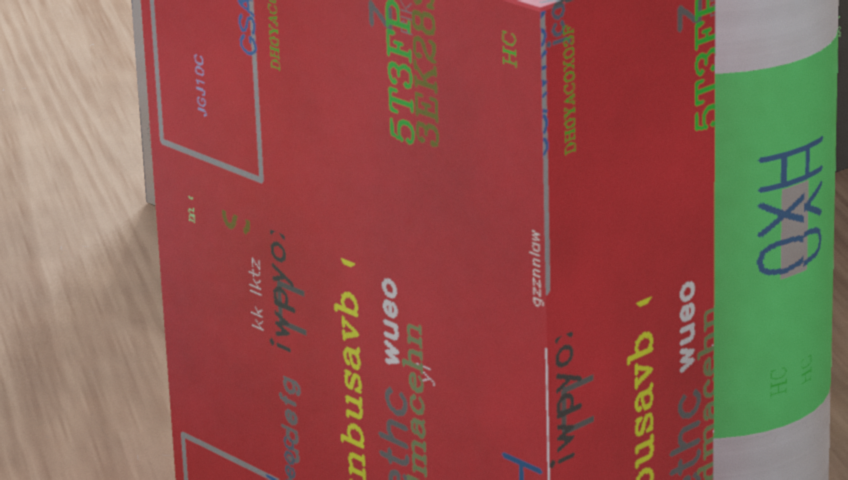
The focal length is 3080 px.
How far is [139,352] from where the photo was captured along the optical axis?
103.6 centimetres

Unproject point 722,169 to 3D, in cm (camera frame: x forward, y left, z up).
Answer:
(84.3, -8.2, 1.9)

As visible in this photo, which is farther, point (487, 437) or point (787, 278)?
point (787, 278)

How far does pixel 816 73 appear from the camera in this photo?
847mm

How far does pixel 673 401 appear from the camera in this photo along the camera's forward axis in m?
0.802

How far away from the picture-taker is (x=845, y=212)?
112.8 cm

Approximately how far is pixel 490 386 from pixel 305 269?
7.2 cm

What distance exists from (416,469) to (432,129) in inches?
3.93

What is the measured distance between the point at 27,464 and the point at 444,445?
0.205m

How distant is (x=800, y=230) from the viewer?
33.87 inches

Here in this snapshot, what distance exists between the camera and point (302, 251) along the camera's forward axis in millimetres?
825

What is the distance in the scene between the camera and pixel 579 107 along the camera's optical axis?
0.746 meters

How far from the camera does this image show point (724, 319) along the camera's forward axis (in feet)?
2.823

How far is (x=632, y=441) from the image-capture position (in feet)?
2.607

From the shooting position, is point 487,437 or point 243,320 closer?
point 487,437

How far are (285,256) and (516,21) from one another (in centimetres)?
12.7

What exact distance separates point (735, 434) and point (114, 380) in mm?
237

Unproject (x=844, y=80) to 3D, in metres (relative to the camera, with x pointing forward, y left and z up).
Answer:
(1.150, -0.157, 0.060)

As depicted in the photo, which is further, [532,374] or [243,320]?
[243,320]

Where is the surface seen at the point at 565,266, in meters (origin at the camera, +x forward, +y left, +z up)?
(0.758, -0.035, -0.007)

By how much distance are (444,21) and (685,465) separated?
14.2cm
